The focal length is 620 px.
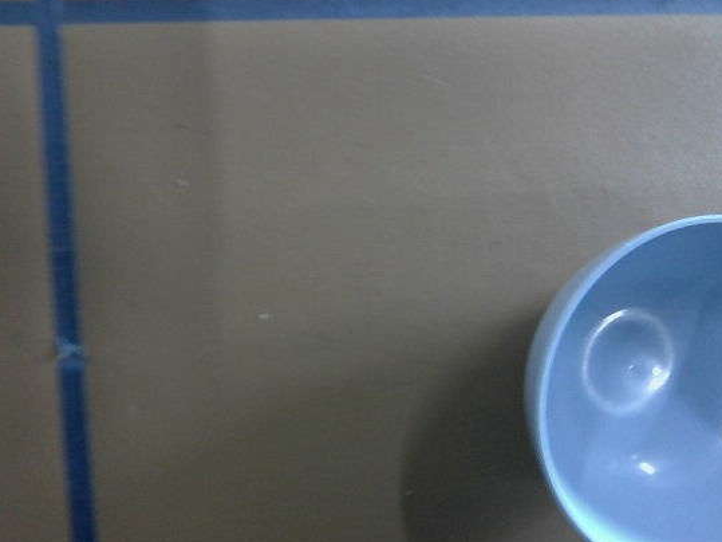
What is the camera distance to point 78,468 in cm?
25.3

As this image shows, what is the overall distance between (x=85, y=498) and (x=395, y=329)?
0.465 feet

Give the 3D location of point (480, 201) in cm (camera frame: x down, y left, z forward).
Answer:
(-3.0, -5.1, 26.5)

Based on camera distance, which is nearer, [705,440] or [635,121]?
[705,440]

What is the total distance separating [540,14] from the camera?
26.4 centimetres

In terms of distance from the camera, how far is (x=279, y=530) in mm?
263

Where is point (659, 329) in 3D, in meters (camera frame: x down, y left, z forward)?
(0.025, -0.126, 0.259)

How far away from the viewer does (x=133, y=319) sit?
0.253 meters

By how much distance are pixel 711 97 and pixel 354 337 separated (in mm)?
193

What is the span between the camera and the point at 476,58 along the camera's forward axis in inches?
10.32

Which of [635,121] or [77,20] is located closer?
[77,20]

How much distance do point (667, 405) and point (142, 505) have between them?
0.220 metres

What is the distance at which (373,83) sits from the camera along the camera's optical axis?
0.258 metres

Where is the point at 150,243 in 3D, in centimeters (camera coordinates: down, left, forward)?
(-1.1, 8.4, 25.2)

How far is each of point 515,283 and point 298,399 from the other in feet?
0.344

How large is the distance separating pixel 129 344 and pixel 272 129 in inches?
4.07

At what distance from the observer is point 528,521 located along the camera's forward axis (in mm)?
274

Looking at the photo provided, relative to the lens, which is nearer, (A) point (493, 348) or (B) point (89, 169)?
(B) point (89, 169)

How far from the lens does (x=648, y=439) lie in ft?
0.835

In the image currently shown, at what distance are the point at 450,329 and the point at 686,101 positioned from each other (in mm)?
148

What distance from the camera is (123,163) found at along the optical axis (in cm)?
24.9
